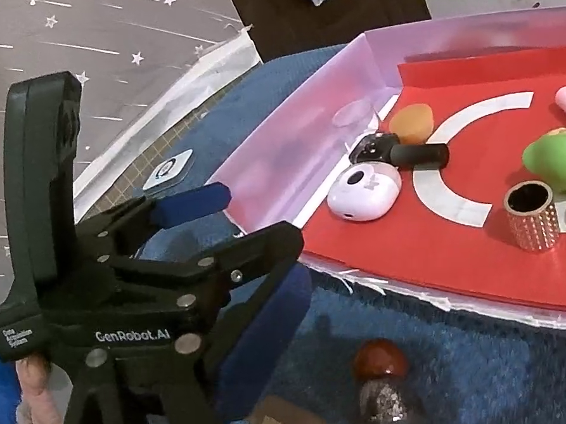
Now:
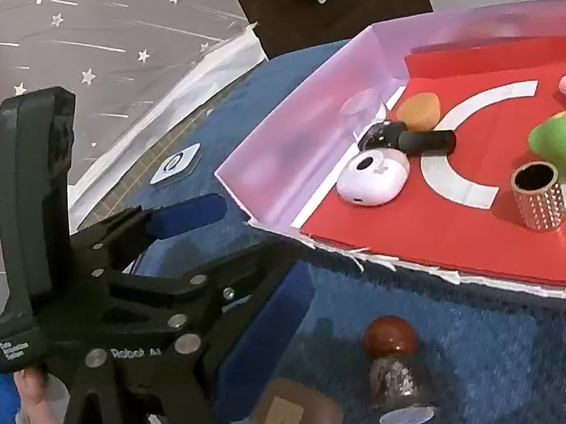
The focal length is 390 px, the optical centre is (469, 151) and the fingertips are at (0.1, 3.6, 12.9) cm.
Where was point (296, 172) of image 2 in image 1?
[286, 184]
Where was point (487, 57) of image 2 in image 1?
[481, 67]
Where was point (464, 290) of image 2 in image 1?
[455, 314]
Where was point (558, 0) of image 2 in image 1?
[555, 9]
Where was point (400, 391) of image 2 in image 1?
[390, 416]
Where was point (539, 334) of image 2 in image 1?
[531, 359]
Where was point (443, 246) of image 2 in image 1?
[434, 267]
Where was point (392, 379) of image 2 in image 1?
[382, 404]
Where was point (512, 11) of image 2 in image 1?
[508, 19]
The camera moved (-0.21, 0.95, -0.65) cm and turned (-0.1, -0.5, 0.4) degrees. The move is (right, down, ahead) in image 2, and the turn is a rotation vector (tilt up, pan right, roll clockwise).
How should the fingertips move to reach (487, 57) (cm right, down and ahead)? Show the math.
Same point in image 1: (481, 67)
Lens distortion: small
Corrected for the turn = (481, 67) rotated by (0.1, 0.5, -0.4) degrees = (484, 66)
Disparity in y = 66 − 57 = 9 px, too small to triangulate
Estimated depth ≈ 34.3 cm
Right of the camera = (x − centre x) × depth / focal length = (487 − 469) × 34.3 / 390 = 1.6 cm
Down from the camera = (y − centre y) × depth / focal length = (57 − 151) × 34.3 / 390 = -8.3 cm
Offset = (right, down, depth) − fingertips = (1.6, -8.3, 34.3) − (0.1, 3.6, 12.9) = (1.5, -11.9, 21.4) cm
Is that point where the fingertips would close? no
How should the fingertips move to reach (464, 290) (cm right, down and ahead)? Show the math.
Same point in image 1: (455, 314)
Lens distortion: too large to triangulate
Estimated depth ≈ 17.9 cm
Right of the camera ≈ -0.2 cm
Down from the camera ≈ 6.7 cm
Offset = (right, down, depth) − fingertips = (-0.2, 6.7, 17.9) − (0.1, 3.6, 12.9) = (-0.3, 3.1, 5.0) cm
Is that point where the fingertips would close? no
